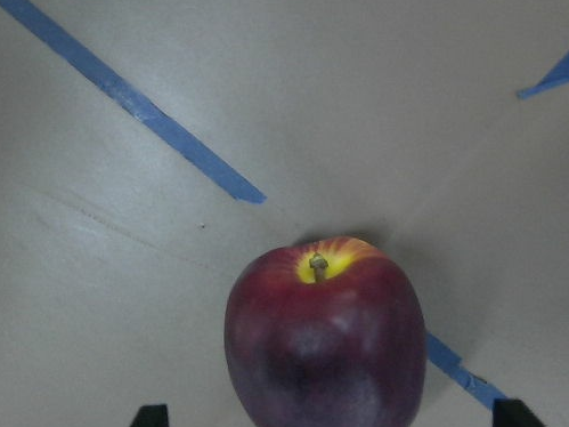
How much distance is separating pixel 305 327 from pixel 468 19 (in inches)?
5.00

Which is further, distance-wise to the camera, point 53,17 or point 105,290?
point 105,290

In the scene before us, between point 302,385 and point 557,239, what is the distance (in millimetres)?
120

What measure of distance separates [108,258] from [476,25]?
182 mm

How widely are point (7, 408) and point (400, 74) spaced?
9.88 inches

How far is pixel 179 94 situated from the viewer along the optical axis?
0.716 ft

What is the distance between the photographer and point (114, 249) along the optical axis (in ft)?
0.786

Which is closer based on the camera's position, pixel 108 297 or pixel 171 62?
pixel 171 62

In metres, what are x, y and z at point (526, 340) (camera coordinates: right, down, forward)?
(0.102, 0.054, 0.220)

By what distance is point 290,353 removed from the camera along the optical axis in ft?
0.544

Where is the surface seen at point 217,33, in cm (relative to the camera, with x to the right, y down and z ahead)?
(-2.7, -7.1, 21.0)

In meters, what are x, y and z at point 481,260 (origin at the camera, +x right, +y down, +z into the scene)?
(0.081, 0.019, 0.215)

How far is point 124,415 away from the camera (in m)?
0.260

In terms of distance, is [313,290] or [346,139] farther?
[346,139]

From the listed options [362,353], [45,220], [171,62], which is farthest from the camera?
[45,220]

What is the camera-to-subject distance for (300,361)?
165mm

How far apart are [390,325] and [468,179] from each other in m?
0.075

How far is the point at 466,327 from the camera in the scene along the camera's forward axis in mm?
222

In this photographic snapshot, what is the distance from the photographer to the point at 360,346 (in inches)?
6.45

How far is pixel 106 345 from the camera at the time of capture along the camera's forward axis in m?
0.252

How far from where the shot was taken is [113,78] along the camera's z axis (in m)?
0.221

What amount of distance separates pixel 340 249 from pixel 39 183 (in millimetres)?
142

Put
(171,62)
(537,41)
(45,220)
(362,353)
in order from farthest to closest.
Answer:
(45,220) → (171,62) → (537,41) → (362,353)
